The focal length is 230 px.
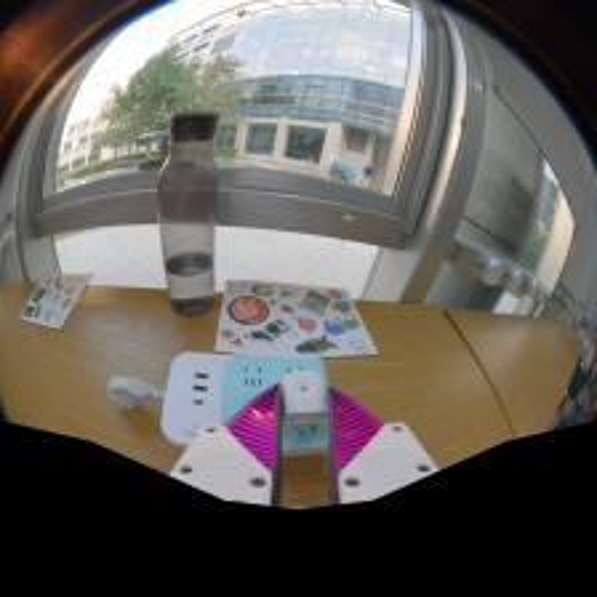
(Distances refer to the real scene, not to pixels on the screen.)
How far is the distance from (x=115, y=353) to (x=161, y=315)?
0.089 meters

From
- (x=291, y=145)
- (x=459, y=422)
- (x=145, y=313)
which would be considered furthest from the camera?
(x=291, y=145)

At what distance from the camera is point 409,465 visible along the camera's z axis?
0.212 ft

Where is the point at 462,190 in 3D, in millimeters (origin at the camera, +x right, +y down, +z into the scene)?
(283, -186, 295)

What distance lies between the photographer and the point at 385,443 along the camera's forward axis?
0.270 ft

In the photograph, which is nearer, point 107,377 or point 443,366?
point 107,377

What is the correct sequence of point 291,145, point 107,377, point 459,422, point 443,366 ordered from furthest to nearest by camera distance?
point 291,145
point 443,366
point 459,422
point 107,377

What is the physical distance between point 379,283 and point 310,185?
0.272m

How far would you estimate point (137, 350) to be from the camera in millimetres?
228

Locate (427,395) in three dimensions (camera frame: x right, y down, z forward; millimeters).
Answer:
(170, 129, 253)

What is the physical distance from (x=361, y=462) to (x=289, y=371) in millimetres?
154

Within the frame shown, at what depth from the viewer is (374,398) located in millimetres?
244

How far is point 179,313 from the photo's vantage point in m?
0.290

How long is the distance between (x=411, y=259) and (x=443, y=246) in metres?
0.069

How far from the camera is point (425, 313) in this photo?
1.341 feet

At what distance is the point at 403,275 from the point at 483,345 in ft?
0.769

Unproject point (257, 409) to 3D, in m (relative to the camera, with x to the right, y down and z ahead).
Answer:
(-0.023, 0.061, 0.116)

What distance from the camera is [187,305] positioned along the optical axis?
0.283 metres

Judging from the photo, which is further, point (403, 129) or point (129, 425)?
point (403, 129)

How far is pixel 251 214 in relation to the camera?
353 millimetres

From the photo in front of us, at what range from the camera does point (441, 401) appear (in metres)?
0.246

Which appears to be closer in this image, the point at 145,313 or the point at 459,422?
the point at 459,422

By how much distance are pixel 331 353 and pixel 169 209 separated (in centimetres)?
25.7
